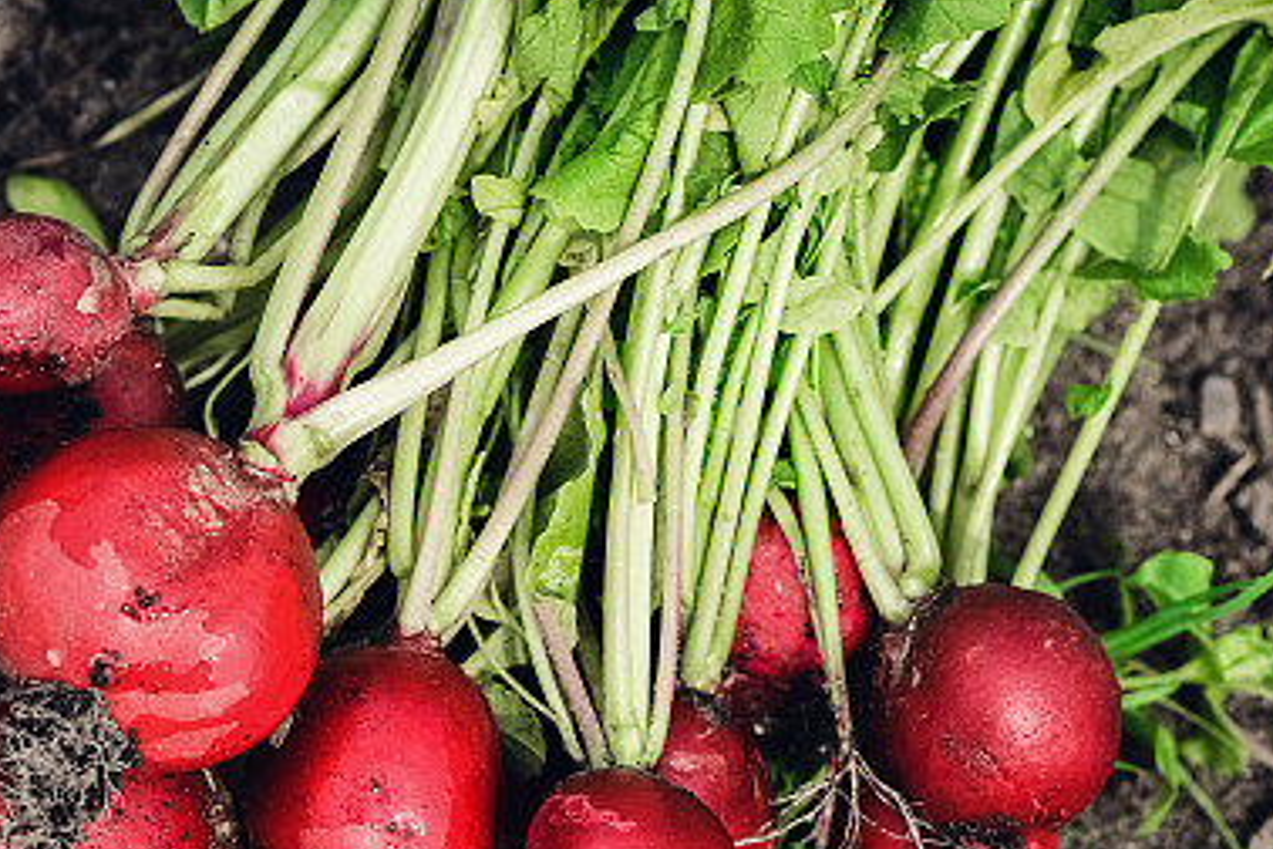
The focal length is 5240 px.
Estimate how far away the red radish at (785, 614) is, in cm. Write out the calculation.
Endpoints: (777, 521), (737, 712)
Actual span ≈ 2.3 cm
Apparent span = √((777 - 737)² + (712 - 521)²) = 195 px
Distance from the camera = focal length × actual span / apparent span = 5240 × 2.3 / 195 = 61.8 cm
